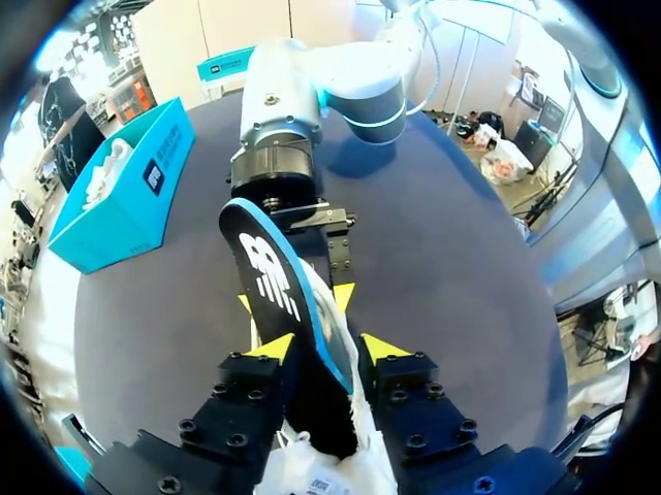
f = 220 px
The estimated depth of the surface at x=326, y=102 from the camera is 9.7 inches.
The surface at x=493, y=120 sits 59.6 inches from the camera.
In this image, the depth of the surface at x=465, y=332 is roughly 9.0 inches.
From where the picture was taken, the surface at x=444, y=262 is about 10.8 inches away.
